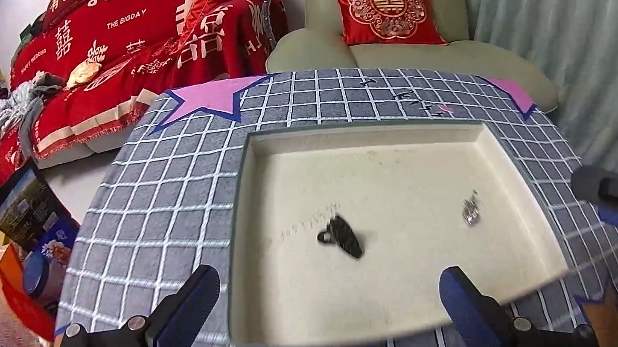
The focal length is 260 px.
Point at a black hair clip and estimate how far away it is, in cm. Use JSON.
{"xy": [338, 232], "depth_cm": 21.1}
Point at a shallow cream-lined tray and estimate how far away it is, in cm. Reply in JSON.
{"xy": [400, 182], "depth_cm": 26.3}
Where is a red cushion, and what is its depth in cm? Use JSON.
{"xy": [383, 5], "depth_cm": 79.2}
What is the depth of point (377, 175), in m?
0.269
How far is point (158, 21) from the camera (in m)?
0.981
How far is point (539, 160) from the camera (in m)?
0.296
